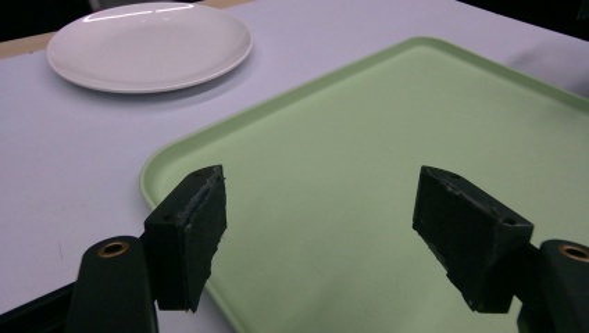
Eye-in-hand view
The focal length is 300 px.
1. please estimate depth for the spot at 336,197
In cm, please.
21.6 centimetres
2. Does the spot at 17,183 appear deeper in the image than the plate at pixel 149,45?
nope
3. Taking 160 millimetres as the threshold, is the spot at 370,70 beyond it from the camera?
yep
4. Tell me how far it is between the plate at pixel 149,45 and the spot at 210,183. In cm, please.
33.3 centimetres
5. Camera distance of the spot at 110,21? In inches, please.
14.1 inches
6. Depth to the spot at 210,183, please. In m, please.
0.085 metres
